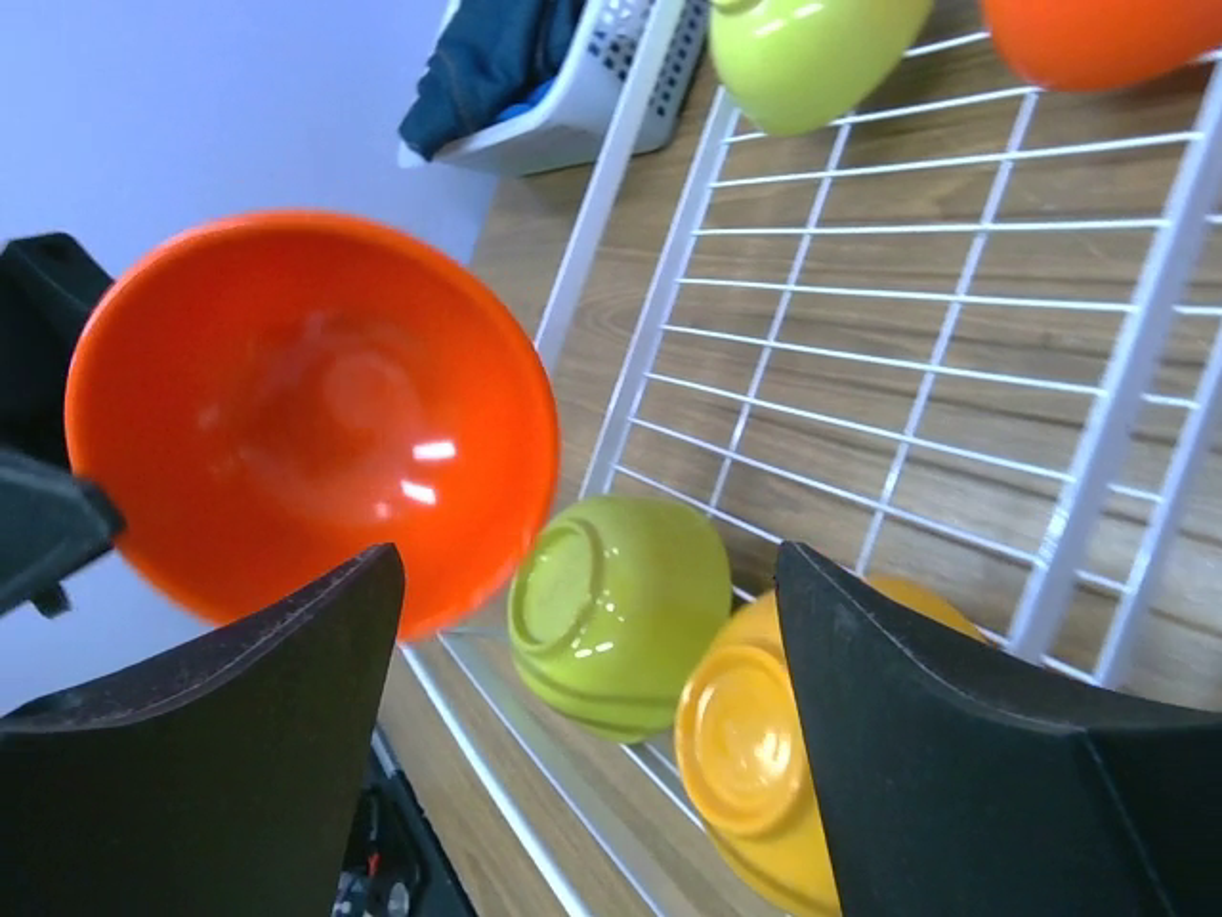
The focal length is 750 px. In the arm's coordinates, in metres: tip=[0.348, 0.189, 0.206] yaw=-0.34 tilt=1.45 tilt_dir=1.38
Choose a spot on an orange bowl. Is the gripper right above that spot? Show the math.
Orange bowl: at (298, 390)
Going straight down, the gripper lands at: (1029, 687)
Error right in the image ~ -0.071 m
Error up in the image ~ 0.061 m
Image right, in the arm's axes = (cos(yaw), sin(yaw)) = (cos(-0.34), sin(-0.34)) = (0.943, -0.333)
Image up, in the arm's axes = (-sin(yaw), cos(yaw)) = (0.333, 0.943)
Move = error right * image right + error up * image up = -0.071 * (0.943, -0.333) + 0.061 * (0.333, 0.943) = (-0.047, 0.081) m
Goal = tip + move = (0.348, 0.189) + (-0.047, 0.081) = (0.301, 0.270) m
Distance to move = sqrt((-0.047)**2 + 0.081**2) = 0.094 m
Lined up (within 0.02 m)? 0.094 >= 0.02, so no
